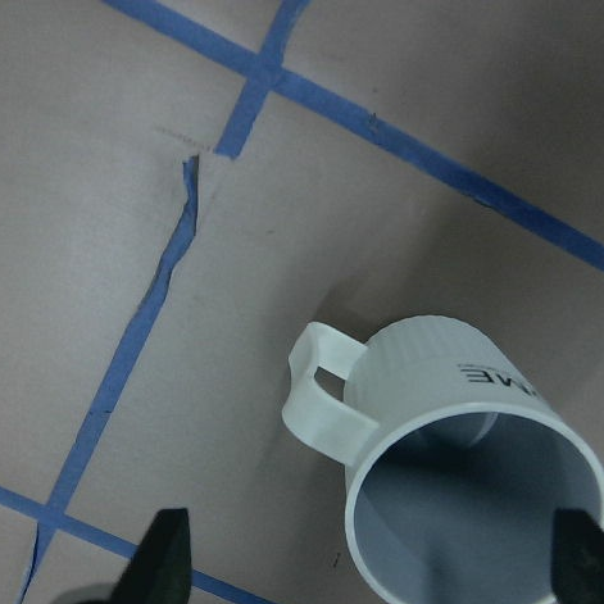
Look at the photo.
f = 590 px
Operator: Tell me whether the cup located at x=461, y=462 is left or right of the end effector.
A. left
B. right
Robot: B. right
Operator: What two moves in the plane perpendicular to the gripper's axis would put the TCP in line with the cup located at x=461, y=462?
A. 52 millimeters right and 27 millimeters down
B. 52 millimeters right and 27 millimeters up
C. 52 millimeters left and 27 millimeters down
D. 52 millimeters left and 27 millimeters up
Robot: A. 52 millimeters right and 27 millimeters down
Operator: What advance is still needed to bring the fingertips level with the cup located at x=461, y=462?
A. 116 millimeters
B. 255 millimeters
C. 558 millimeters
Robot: A. 116 millimeters
